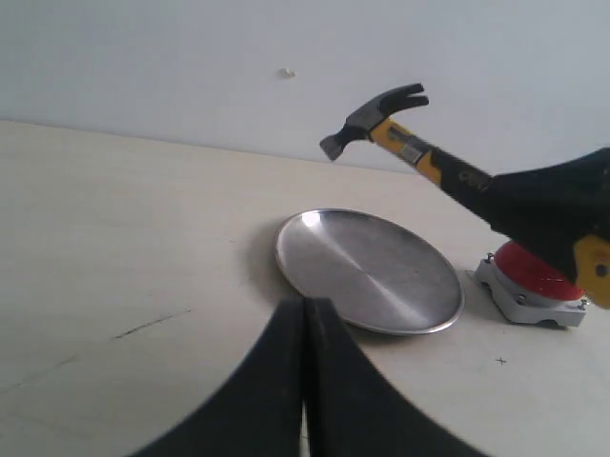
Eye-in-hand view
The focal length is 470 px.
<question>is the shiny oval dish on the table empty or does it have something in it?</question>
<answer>it's empty</answer>
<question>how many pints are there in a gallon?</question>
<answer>there are 8 pints in a gallon.</answer>
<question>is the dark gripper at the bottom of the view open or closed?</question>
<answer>the gripper looks closed.</answer>
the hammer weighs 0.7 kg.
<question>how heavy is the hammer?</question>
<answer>0.7 kg</answer>
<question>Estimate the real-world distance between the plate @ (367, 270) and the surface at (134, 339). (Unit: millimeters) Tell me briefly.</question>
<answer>The vector from the plate @ (367, 270) to the surface at (134, 339) has a length of 244 mm.</answer>
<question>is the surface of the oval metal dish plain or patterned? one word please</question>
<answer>plain</answer>
